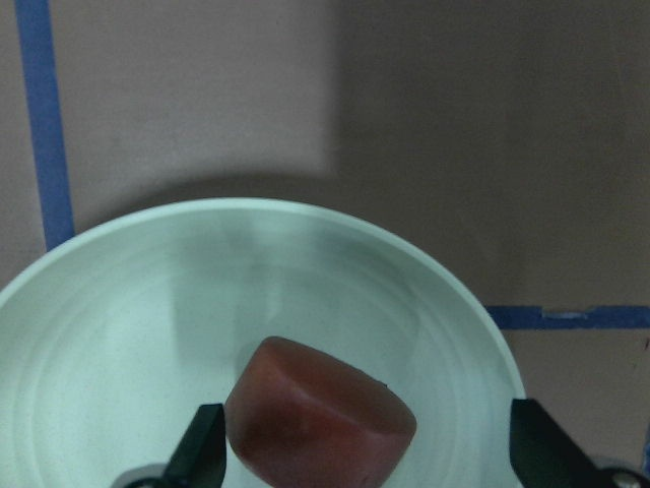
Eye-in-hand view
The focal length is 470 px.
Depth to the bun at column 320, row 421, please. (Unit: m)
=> 0.139 meters
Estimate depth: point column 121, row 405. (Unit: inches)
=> 6.8 inches
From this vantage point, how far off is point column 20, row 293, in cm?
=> 13.6 centimeters
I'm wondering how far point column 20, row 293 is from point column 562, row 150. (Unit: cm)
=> 18.2 centimeters
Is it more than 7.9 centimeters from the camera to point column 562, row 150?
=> yep
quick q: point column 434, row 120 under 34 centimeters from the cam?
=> yep
